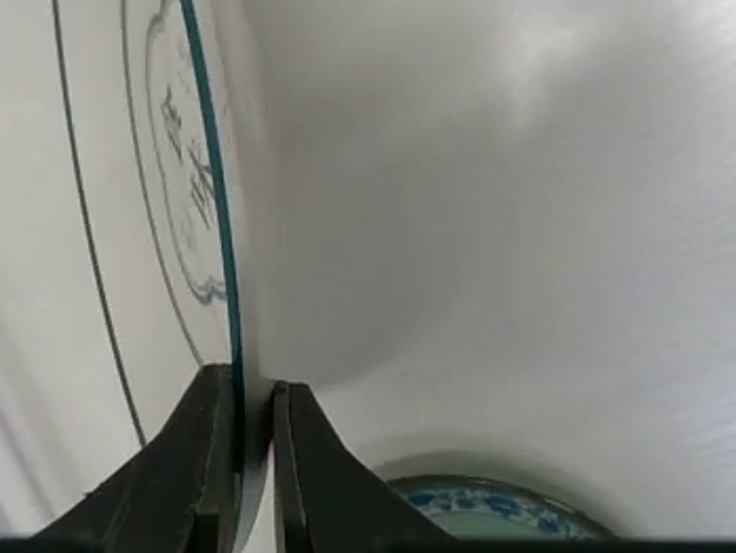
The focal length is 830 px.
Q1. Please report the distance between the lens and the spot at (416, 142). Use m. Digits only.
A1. 0.272

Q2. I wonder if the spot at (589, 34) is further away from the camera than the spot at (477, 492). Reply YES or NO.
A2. NO

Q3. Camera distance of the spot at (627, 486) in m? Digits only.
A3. 0.286

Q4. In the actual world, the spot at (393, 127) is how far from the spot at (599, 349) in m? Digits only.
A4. 0.097

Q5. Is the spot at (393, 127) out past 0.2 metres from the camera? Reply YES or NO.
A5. YES

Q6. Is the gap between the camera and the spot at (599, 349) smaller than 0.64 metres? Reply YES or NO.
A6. YES

